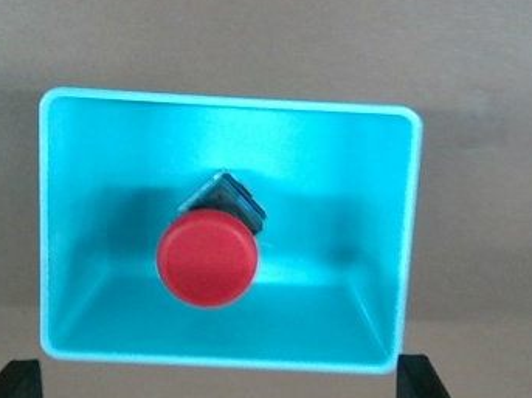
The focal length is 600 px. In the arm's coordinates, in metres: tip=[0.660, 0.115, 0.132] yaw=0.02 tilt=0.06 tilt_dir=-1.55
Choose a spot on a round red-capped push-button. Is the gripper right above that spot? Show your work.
Round red-capped push-button: pixel (210, 253)
Where the gripper would land: (233, 283)
Offset right in the image ≈ -0.009 m
Offset up in the image ≈ 0.012 m
Image right, in the arm's axes = (cos(yaw), sin(yaw)) = (cos(0.02), sin(0.02)) = (1.000, 0.020)
Image up, in the arm's axes = (-sin(yaw), cos(yaw)) = (-0.020, 1.000)
Move = offset right * image right + offset up * image up = -0.009 * (1.000, 0.020) + 0.012 * (-0.020, 1.000) = (-0.009, 0.012) m
New position = tip + move = (0.660, 0.115) + (-0.009, 0.012) = (0.651, 0.127) m
Distance to move = sqrt((-0.009)^2 + 0.012^2) = 0.015 m
Lined up (within 0.02 m)? 0.015 < 0.02, so yes
